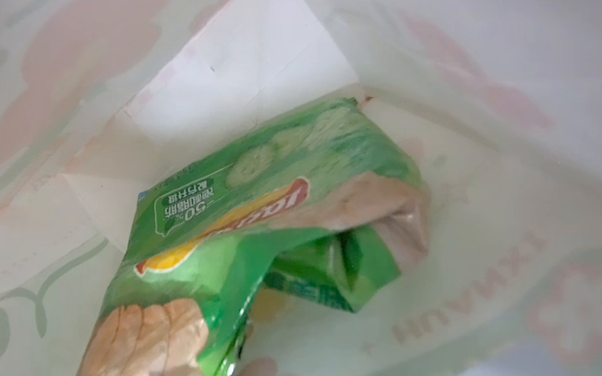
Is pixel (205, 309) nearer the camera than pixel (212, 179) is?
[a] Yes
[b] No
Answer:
a
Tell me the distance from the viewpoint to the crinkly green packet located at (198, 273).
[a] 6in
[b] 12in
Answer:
a
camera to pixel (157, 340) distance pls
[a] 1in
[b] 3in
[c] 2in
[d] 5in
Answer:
d
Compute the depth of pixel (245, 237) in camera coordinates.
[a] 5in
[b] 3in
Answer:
a
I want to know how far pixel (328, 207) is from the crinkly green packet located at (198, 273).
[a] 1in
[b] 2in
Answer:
b
